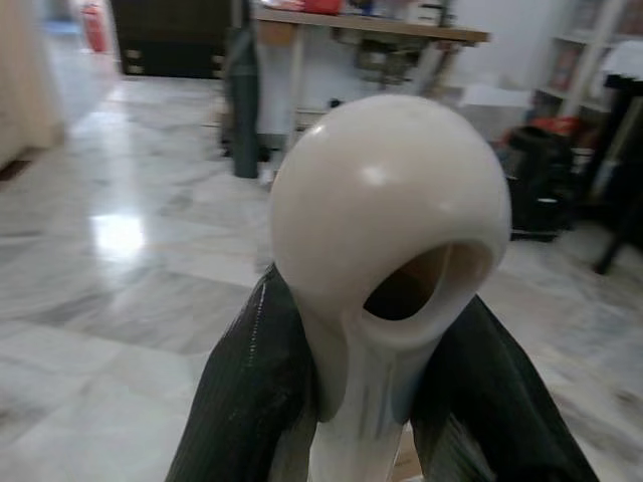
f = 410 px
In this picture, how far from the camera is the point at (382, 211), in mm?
61
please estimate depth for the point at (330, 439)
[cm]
8.2
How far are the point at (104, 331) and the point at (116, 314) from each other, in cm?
6.5
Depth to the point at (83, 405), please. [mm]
886
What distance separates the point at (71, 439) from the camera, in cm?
83.4
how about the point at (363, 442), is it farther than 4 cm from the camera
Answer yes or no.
Yes.
